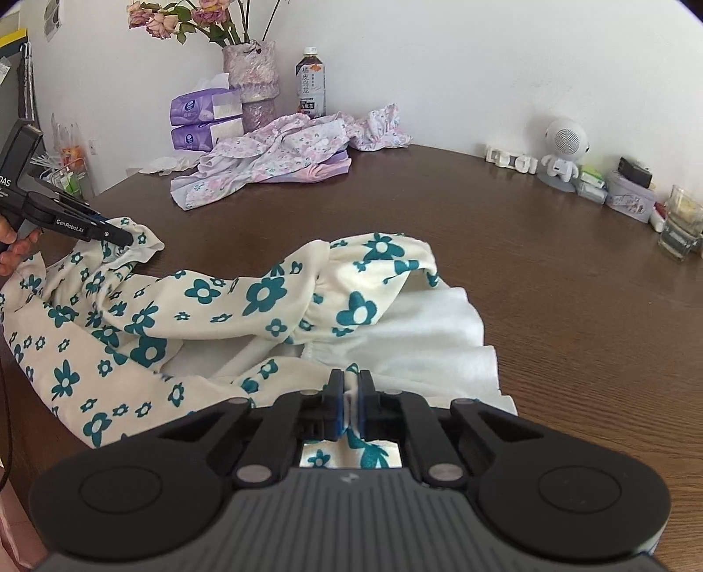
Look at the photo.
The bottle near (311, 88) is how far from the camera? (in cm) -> 59
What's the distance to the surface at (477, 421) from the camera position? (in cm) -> 7
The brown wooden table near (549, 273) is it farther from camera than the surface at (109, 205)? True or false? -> False.
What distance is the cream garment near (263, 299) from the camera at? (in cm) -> 20
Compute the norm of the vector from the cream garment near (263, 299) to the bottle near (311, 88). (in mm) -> 594
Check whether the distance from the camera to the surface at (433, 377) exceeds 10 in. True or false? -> False.
